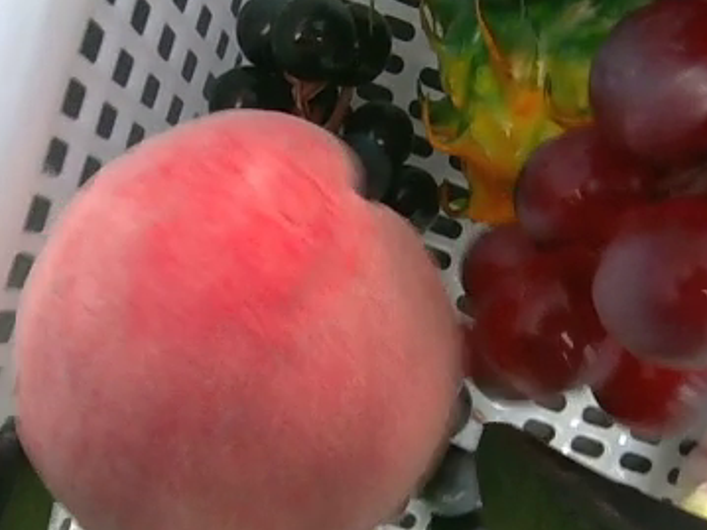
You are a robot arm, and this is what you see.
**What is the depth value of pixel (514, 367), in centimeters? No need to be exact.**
11 centimetres

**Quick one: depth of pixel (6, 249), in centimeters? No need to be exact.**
12 centimetres

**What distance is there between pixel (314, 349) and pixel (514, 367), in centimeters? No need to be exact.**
3 centimetres

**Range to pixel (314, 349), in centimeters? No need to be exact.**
10 centimetres

